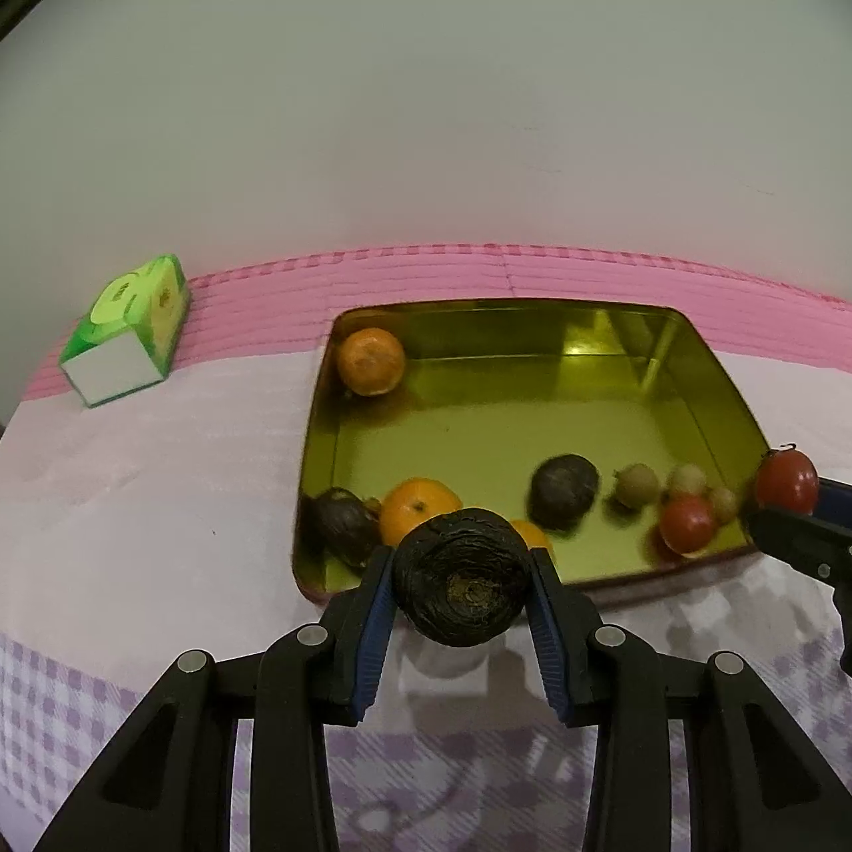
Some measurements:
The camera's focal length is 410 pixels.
Q1. If the green tissue box located at (128,330) were pushed a little toward the right edge of the frame, would it get farther from the centre?
(1) yes
(2) no
A1. 2

Q2. Suppose both were swapped for identical balls at the same spots. Which ball would appear tinier, the dark wrinkled passion fruit located at (461,577) or the loose dark passion fruit located at (564,492)?
(1) the loose dark passion fruit
(2) the dark wrinkled passion fruit
A2. 1

Q3. Would the loose dark passion fruit located at (564,492) need a longer hook than the dark wrinkled passion fruit located at (461,577) to pull it in to the camera?
(1) yes
(2) no
A3. 1

